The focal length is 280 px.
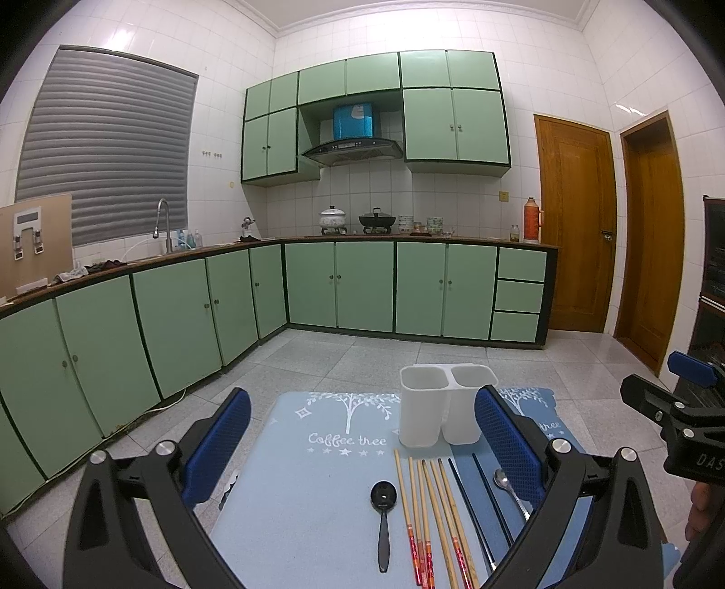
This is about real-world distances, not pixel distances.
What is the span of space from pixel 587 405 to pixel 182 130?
10.923ft

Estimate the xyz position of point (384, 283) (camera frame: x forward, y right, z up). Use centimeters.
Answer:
(205.1, 16.2, 18.6)

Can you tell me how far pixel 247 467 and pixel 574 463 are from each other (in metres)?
0.439

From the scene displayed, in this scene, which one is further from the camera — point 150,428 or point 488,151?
point 488,151

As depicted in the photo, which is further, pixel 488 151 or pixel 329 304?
pixel 329 304

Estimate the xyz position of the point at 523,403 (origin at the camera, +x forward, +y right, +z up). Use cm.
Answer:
(49.8, 34.1, -20.1)

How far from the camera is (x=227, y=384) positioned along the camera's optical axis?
4.902 ft

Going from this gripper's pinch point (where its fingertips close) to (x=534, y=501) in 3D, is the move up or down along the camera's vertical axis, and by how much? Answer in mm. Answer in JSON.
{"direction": "down", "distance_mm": 24}

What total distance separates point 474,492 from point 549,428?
0.728 ft

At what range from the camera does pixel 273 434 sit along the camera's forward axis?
1.443 ft

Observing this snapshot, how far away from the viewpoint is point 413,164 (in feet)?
6.330

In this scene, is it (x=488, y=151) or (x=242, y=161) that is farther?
(x=242, y=161)

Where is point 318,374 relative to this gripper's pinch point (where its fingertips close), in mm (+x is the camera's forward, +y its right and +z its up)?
(1514, -271, -368)

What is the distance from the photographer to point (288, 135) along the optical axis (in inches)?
79.62

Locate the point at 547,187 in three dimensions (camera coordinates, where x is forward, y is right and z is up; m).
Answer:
(1.910, 1.650, 1.080)

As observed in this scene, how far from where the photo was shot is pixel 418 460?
38.5 centimetres

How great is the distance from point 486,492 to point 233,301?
1741 mm

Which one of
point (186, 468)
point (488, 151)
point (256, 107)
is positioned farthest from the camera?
point (256, 107)

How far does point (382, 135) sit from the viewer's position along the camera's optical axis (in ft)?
7.278

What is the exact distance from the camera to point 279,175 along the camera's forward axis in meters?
2.196

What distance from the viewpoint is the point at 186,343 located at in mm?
1322

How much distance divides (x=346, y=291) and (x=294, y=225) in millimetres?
1073

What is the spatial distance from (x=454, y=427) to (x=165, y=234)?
6.887 feet

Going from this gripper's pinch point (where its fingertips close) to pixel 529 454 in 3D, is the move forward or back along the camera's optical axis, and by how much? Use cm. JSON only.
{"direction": "back", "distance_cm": 6.4}

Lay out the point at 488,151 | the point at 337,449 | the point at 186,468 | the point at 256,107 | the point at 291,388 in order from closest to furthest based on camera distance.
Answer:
the point at 186,468
the point at 337,449
the point at 291,388
the point at 488,151
the point at 256,107

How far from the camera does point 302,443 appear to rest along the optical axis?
1.390 feet

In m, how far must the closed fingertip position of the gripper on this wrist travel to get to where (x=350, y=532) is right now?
0.276
